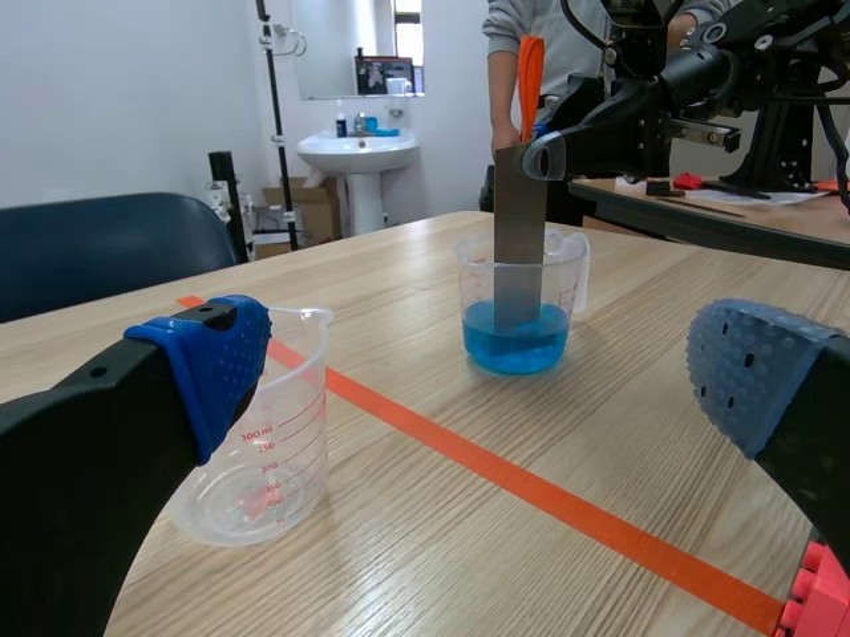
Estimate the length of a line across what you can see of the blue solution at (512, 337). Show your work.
Actual span ≈ 7.3 cm
Endpoints: (464, 334), (566, 341)
Span in pixels = √((566 − 464)² + (341 − 334)²) = 102 px
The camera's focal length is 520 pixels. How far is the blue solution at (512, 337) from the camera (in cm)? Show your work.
Depth = focal length × actual span / span in pixels = 520 × 7.3 / 102 = 37.2 cm
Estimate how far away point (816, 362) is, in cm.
7.3
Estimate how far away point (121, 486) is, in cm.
7.2
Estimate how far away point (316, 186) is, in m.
2.47
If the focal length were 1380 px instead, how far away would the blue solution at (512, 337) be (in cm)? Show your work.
Depth = focal length × actual span / span in pixels = 1380 × 7.3 / 102 = 98.8 cm
